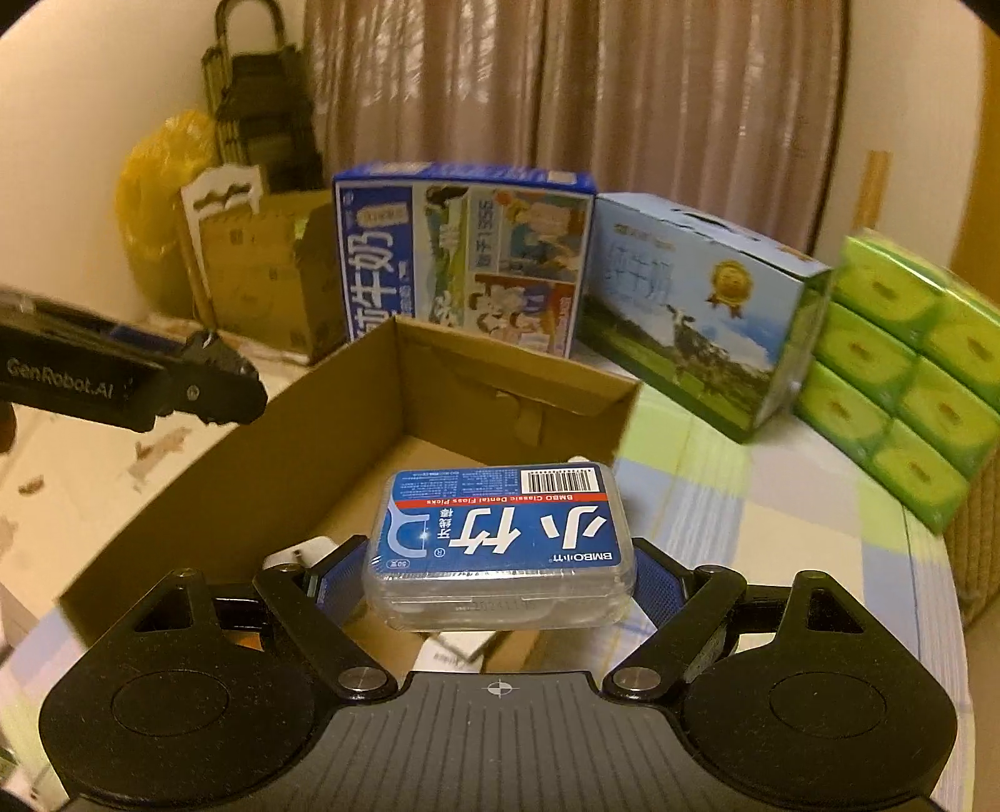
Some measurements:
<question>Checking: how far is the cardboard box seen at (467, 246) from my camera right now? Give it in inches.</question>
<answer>18.3 in</answer>
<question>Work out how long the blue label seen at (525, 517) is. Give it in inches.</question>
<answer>2.6 in</answer>
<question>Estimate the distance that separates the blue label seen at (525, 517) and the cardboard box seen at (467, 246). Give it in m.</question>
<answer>0.402 m</answer>
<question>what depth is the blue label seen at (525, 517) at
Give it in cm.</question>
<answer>13.1 cm</answer>
